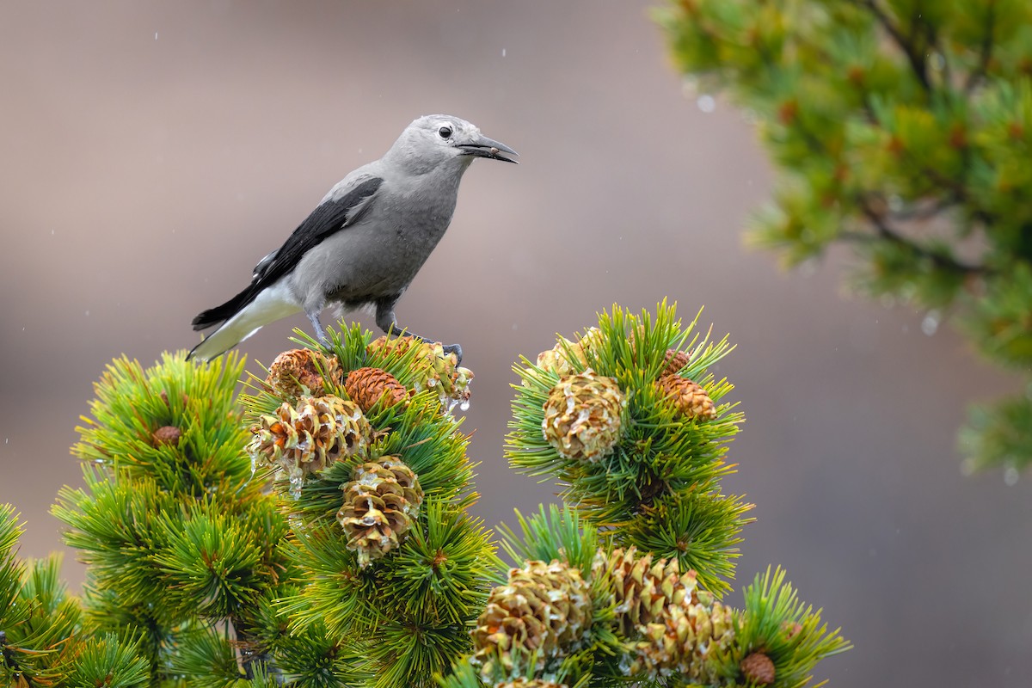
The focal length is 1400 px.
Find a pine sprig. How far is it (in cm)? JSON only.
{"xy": [645, 443], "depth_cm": 95.6}
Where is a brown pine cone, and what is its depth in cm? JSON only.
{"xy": [301, 373], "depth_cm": 103.1}
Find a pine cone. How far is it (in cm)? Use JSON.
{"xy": [309, 436], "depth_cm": 94.6}
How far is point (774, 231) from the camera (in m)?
0.887
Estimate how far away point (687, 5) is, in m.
0.874
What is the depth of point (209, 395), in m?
1.160
